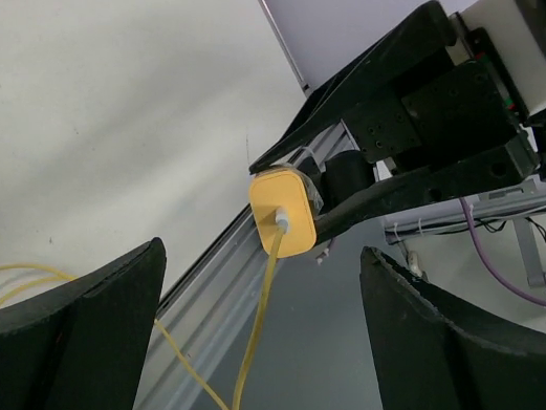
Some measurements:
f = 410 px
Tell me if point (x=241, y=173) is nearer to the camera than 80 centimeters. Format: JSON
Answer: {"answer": true}
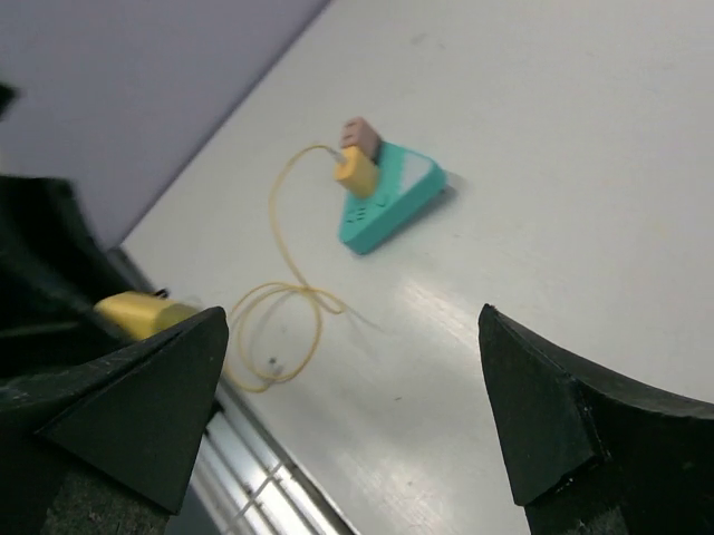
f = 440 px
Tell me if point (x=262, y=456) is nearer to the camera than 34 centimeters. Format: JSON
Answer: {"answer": false}
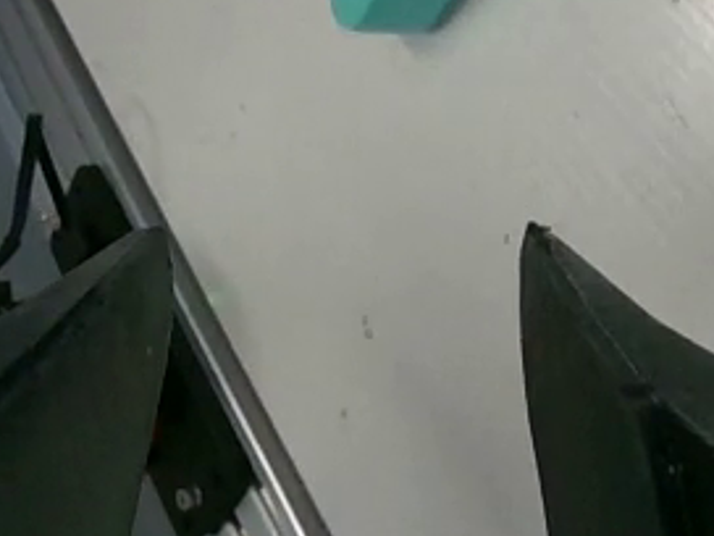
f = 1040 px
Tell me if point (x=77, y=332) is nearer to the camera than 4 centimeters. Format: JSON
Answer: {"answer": false}
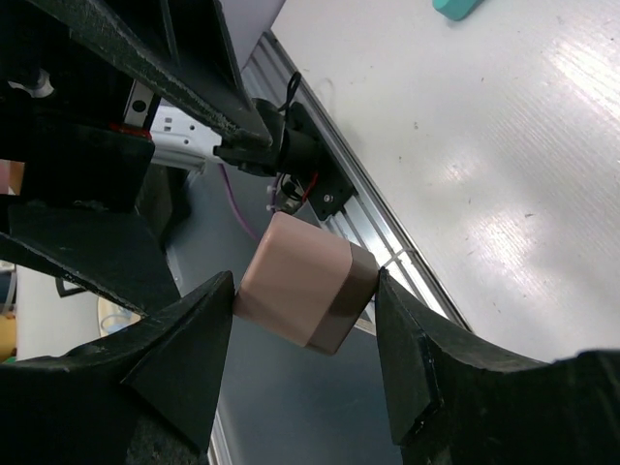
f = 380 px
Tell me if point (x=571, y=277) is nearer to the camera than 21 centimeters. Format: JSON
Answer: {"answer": false}
